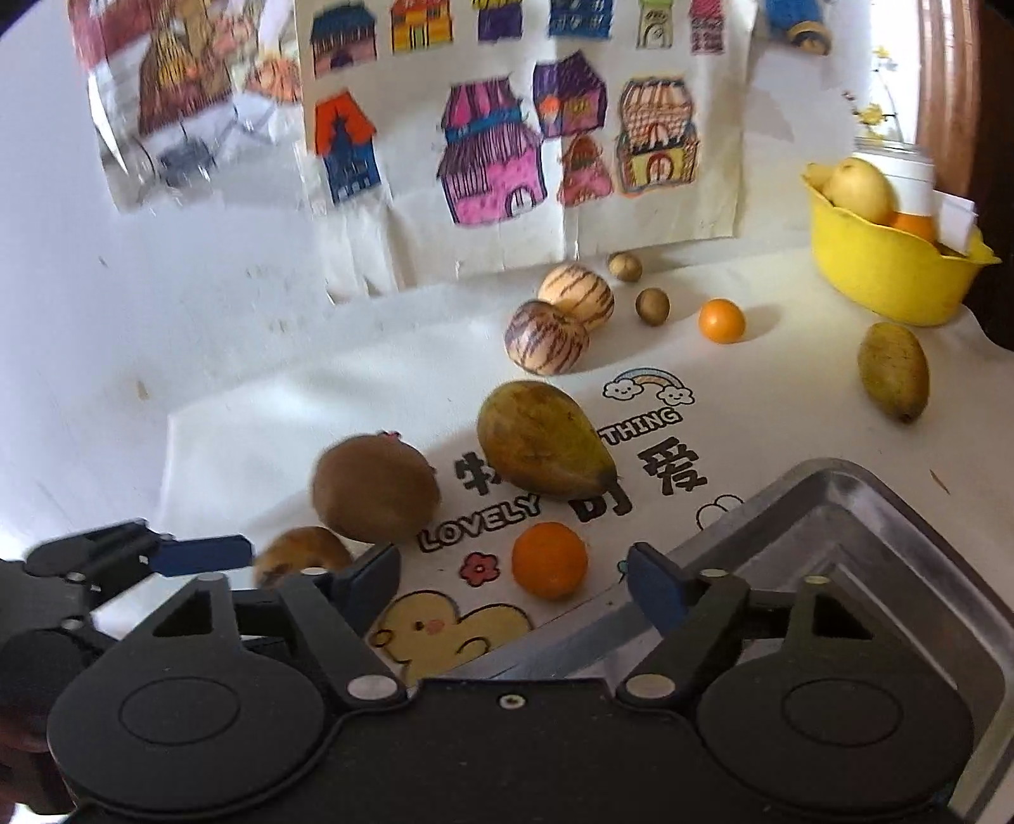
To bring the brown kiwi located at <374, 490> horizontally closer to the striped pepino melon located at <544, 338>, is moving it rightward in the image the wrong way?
No.

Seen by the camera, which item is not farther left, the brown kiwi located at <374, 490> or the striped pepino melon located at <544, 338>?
The striped pepino melon.

